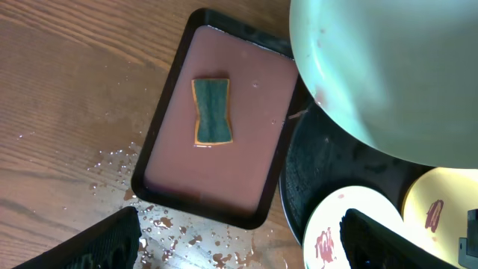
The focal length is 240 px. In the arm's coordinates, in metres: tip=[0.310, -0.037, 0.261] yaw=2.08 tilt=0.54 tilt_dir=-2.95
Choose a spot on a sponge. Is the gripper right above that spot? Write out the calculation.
Sponge: at (212, 112)
Going straight down, the gripper lands at: (206, 166)
Error right in the image ≈ 0.007 m
Error up in the image ≈ 0.078 m
Image right, in the arm's axes = (cos(yaw), sin(yaw)) = (cos(2.08), sin(2.08)) = (-0.487, 0.873)
Image up, in the arm's axes = (-sin(yaw), cos(yaw)) = (-0.873, -0.487)
Move = error right × image right + error up × image up = 0.007 × (-0.487, 0.873) + 0.078 × (-0.873, -0.487) = (-0.072, -0.032) m
Goal = tip + move = (0.310, -0.037) + (-0.072, -0.032) = (0.238, -0.069) m
Length of the move = √((-0.072)² + (-0.032)²) = 0.079 m
Lined up (within 0.02 m)? 0.079 ≥ 0.02, so no
